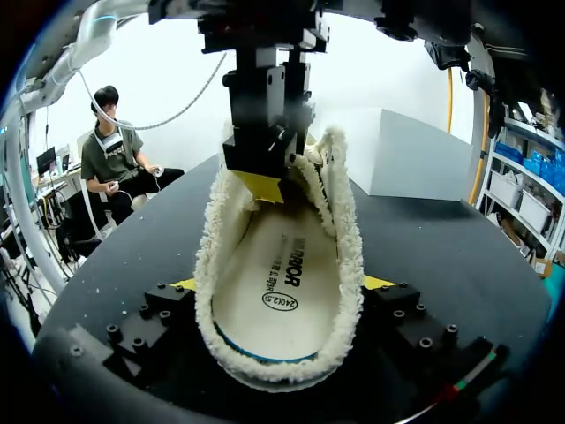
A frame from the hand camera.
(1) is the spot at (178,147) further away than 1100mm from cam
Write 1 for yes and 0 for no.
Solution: 1
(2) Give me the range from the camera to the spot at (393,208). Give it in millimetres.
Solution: Approximately 242mm.
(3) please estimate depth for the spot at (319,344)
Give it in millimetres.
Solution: Estimated at 61mm.
